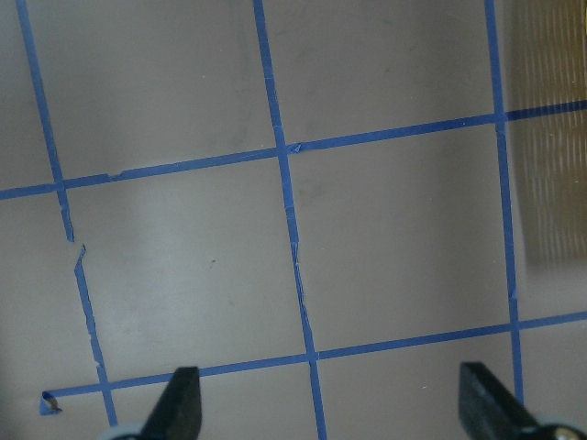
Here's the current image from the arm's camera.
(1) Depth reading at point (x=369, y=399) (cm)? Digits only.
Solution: 50.6
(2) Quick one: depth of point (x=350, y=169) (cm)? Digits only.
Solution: 46.6
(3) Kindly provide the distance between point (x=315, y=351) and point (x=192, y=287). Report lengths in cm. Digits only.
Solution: 16.1
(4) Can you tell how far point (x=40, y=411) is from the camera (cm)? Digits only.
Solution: 50.3
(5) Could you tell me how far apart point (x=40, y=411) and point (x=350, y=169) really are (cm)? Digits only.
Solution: 46.5
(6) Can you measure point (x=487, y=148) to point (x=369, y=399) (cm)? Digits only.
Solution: 32.1
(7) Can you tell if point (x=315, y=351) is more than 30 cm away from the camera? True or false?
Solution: True
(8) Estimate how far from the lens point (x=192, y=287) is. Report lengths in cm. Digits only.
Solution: 48.4
